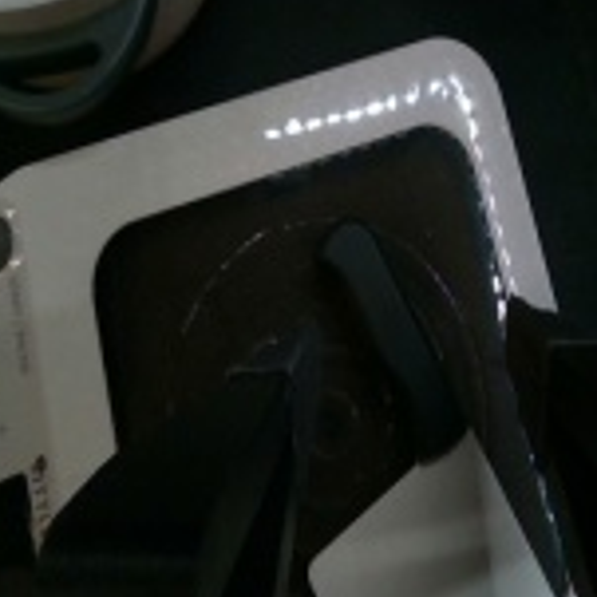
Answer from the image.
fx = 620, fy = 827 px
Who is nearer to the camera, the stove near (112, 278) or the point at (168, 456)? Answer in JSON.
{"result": "point at (168, 456)"}

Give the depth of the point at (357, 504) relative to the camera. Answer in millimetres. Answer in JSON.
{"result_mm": 179}

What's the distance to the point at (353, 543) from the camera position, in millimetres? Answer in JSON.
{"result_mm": 177}

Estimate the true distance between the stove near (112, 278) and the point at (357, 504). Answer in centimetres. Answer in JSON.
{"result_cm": 8.7}

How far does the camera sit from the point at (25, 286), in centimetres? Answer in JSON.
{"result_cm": 18.8}

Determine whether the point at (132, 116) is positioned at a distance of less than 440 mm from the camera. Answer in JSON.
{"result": true}

